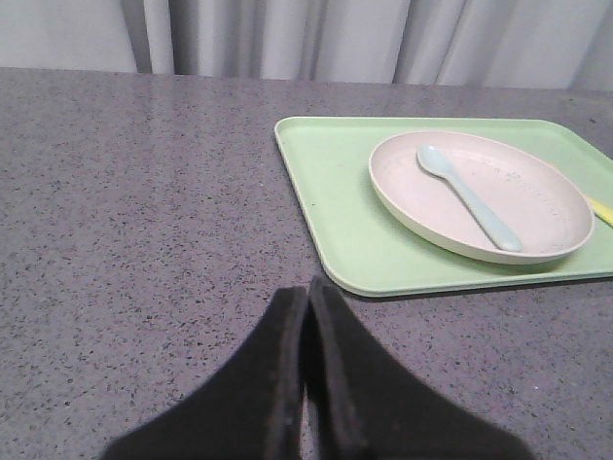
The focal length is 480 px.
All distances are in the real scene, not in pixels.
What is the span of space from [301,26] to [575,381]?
1.668 feet

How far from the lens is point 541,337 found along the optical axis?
33.4 cm

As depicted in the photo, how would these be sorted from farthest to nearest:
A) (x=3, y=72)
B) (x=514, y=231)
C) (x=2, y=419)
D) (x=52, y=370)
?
(x=3, y=72) → (x=514, y=231) → (x=52, y=370) → (x=2, y=419)

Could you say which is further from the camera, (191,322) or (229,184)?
(229,184)

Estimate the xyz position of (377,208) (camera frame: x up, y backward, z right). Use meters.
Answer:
(0.019, -0.425, 0.063)

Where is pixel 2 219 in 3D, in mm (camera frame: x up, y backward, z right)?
(8, -356, -225)

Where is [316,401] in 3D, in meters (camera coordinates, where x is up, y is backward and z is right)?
(-0.032, -0.093, 0.002)

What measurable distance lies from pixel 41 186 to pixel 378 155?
0.970ft

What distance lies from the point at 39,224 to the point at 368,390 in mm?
353

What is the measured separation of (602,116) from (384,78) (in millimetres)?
314

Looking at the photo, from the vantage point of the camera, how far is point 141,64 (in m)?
0.606

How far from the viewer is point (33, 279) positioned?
31.6cm

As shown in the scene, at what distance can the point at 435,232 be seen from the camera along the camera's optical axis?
0.360m

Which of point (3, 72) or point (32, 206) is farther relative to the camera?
point (3, 72)

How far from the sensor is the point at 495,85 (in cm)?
74.8

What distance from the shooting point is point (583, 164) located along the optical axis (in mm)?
544

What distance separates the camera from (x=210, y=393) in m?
0.073

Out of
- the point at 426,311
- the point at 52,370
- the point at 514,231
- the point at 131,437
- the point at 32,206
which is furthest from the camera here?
the point at 514,231

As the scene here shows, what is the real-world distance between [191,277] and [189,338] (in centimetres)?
5.2

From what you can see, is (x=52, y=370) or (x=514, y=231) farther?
(x=514, y=231)

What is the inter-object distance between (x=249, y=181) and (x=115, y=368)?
8.32 inches

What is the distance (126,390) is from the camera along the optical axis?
0.264 m

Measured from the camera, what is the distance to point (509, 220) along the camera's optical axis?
0.427 metres
